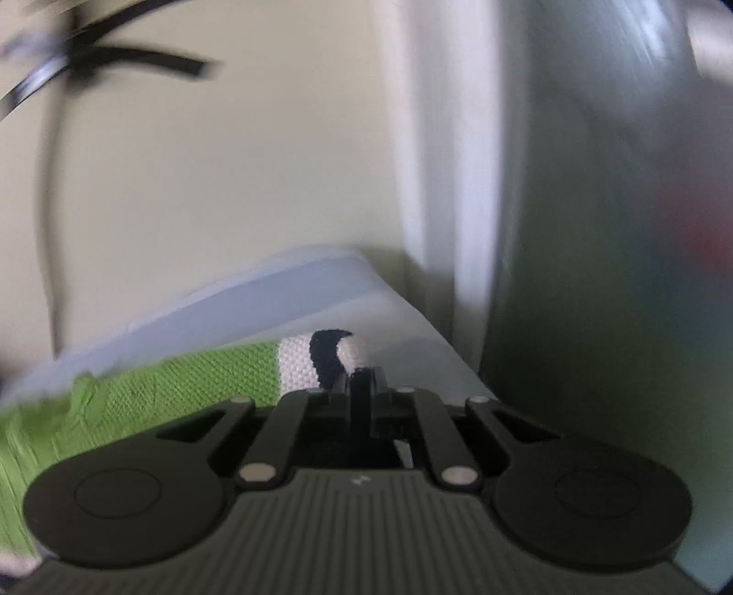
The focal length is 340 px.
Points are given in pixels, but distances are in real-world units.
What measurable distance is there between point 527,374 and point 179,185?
30.4 cm

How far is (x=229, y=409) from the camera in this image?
79mm

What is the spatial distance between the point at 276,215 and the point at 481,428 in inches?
9.76

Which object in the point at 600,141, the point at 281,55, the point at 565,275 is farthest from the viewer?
the point at 281,55

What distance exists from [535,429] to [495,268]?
0.559 ft

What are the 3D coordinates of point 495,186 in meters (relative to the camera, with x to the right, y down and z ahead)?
(0.078, -0.070, 0.185)

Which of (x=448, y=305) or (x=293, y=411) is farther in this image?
(x=448, y=305)

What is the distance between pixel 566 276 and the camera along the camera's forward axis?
16.7cm

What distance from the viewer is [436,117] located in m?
0.219

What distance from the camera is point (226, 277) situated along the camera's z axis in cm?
28.7

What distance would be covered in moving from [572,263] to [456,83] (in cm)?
12.0

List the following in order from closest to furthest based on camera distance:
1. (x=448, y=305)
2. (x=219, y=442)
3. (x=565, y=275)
1. (x=219, y=442)
2. (x=565, y=275)
3. (x=448, y=305)

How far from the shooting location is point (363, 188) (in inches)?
11.50

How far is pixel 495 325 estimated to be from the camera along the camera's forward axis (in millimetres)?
254

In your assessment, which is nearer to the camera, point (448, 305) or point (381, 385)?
point (381, 385)

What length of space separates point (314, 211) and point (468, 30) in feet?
0.646

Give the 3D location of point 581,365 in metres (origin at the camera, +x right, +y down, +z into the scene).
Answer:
(0.136, 0.040, 0.180)

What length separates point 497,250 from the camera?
0.701 feet

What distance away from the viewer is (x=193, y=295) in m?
0.281

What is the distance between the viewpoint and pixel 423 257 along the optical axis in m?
0.300

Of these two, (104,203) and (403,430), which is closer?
(403,430)

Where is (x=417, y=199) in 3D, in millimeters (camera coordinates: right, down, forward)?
(43, -85, 270)

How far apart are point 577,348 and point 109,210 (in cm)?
35.1
